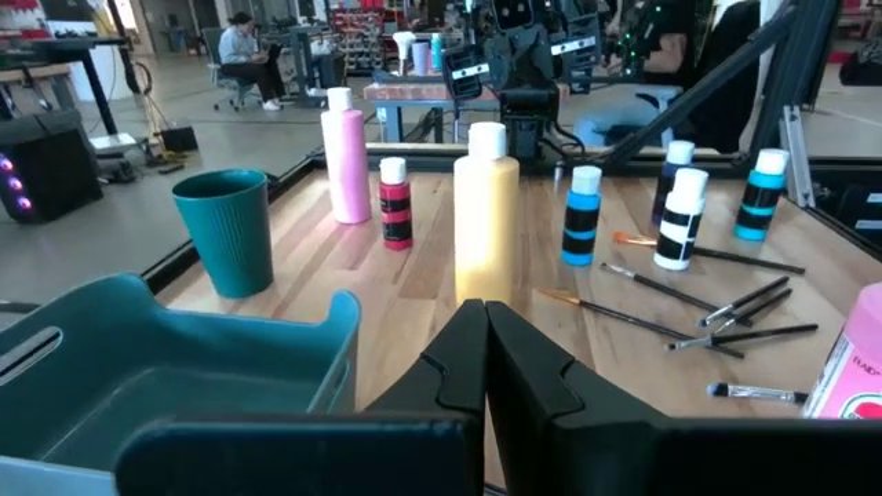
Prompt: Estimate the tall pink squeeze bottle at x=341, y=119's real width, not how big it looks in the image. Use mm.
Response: 48 millimetres

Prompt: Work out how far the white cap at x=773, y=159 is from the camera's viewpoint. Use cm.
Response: 47.6 centimetres

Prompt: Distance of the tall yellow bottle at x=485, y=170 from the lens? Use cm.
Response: 32.8 centimetres

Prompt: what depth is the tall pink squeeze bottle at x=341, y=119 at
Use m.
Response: 0.518 metres

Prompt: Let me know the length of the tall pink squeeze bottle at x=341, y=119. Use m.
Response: 0.166 metres

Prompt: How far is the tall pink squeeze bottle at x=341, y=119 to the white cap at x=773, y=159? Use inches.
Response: 18.9 inches

